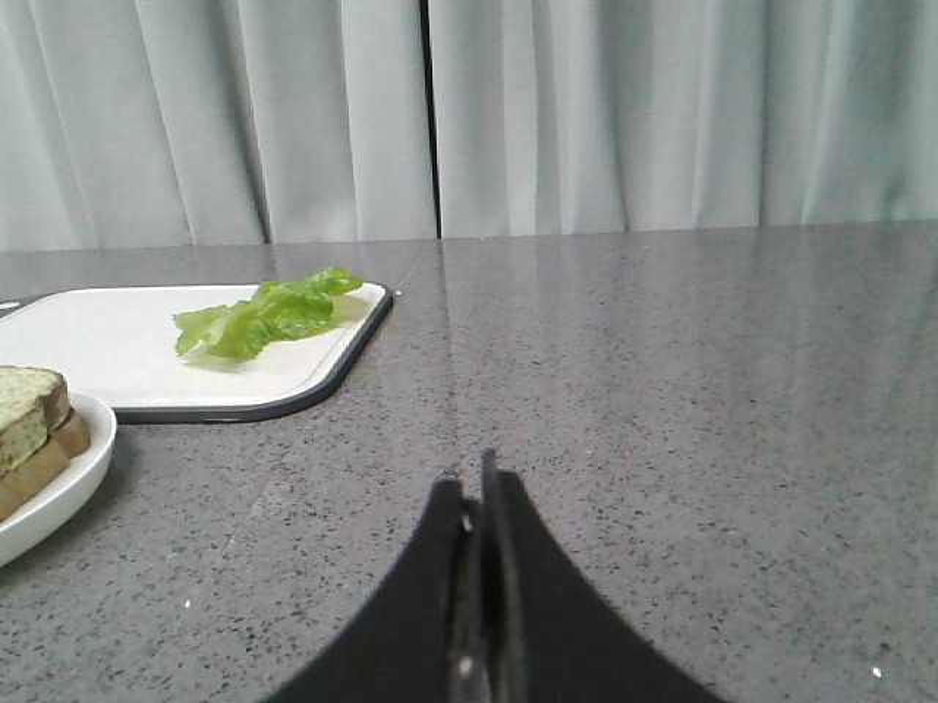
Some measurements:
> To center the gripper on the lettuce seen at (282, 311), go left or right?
Left, no doubt.
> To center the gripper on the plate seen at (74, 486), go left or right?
Left, no doubt.
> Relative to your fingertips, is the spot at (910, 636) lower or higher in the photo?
In the photo, the spot at (910, 636) appears lower than the fingertips.
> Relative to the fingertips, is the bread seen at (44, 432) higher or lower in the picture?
In the picture, the bread seen at (44, 432) appears higher than the fingertips.
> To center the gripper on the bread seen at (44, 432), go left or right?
Left, no doubt.
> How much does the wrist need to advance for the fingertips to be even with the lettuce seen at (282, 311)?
Approx. 38.3 centimeters.
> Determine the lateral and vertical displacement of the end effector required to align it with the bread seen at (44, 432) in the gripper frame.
It's 19.8 centimeters left and 8.9 centimeters down in the gripper's frame.
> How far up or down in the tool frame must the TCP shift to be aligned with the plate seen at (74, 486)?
It's 9.3 centimeters down.
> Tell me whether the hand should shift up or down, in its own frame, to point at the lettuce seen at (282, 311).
It's down in the gripper's frame.
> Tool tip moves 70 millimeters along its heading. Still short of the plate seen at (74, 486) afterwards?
Yep
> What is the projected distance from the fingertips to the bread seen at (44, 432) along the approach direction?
Approx. 19.9 centimeters.
